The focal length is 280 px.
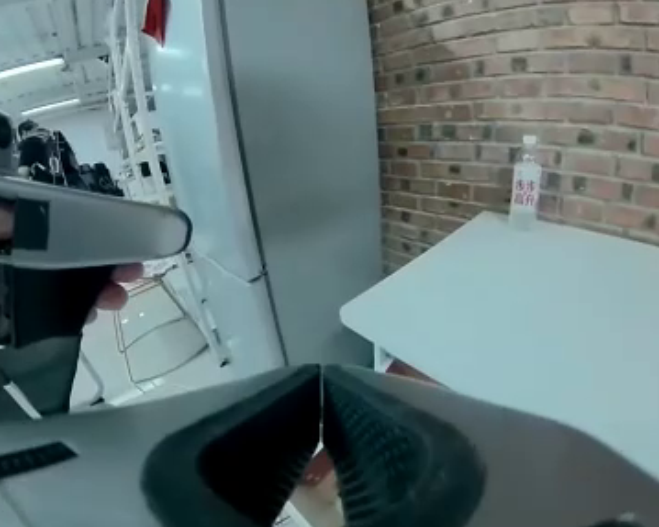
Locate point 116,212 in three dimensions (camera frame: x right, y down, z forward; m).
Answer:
(-0.089, -0.019, 0.097)

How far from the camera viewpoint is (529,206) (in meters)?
0.550

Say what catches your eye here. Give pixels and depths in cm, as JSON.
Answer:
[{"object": "small bottle", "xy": [525, 186], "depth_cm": 53.4}]

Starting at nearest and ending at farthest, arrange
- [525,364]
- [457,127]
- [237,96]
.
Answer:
[525,364]
[237,96]
[457,127]

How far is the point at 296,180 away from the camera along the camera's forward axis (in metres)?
0.653

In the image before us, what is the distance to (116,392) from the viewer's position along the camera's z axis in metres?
1.085

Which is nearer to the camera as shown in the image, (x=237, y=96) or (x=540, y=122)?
(x=237, y=96)

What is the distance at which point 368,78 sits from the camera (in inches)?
28.54

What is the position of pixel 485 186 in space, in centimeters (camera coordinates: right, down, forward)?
(44.3, -20.8, 70.4)

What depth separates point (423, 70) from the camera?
26.62 inches

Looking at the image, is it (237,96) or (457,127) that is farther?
(457,127)

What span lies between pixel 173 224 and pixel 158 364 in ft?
4.919

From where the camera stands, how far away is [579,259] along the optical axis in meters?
0.453

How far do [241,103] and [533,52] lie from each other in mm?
694

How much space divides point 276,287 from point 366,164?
18.25 inches

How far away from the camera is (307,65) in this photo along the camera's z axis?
1.858ft

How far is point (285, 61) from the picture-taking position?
20.66 inches

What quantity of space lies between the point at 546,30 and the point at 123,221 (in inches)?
33.13
